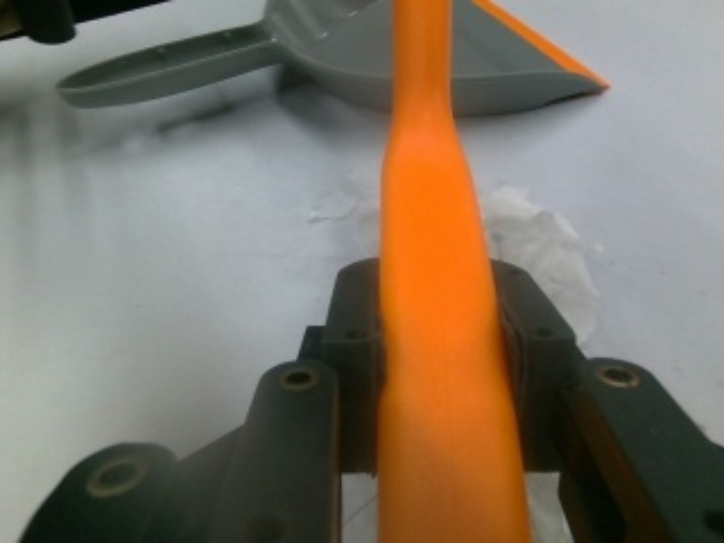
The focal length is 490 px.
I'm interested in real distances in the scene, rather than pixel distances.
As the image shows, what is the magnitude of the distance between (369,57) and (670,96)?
16.3 centimetres

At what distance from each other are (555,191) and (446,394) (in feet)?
0.512

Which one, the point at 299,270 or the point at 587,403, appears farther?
the point at 299,270

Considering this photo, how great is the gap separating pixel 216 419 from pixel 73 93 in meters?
0.174

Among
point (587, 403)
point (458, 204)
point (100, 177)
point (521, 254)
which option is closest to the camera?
point (587, 403)

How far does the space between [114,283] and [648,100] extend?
26.1cm

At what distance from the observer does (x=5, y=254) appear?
22.4 centimetres

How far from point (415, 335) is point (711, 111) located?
0.754 ft

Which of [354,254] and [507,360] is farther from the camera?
[354,254]

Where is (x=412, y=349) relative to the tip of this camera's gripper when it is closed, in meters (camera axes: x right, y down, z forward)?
(-0.006, 0.007, -0.031)

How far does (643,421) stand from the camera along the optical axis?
0.189 feet

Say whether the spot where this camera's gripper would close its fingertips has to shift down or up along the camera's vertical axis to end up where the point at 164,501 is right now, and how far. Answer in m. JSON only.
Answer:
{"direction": "down", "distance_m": 0.019}

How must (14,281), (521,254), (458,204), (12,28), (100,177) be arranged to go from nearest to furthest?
(458,204) < (521,254) < (14,281) < (100,177) < (12,28)

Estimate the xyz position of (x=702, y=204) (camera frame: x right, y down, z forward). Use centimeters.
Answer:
(13.6, -2.7, 18.9)

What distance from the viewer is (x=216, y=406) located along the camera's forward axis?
16.2 cm

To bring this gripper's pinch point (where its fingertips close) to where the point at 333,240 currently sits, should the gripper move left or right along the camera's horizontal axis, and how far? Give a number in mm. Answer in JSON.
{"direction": "left", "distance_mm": 26}

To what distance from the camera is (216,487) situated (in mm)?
62

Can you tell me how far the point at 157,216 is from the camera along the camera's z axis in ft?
0.744

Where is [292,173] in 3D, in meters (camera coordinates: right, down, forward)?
(-0.032, -0.047, 0.234)

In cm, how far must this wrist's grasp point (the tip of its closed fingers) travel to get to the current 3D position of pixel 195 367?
9.8

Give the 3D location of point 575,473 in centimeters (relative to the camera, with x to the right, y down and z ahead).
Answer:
(3.0, 2.9, 6.8)

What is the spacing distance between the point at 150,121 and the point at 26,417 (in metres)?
0.173

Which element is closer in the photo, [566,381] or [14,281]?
[566,381]

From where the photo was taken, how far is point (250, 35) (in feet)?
0.835

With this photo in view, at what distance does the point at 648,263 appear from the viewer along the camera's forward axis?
17.4cm

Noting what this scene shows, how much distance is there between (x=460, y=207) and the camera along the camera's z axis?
92 millimetres

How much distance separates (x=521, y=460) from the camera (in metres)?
0.071
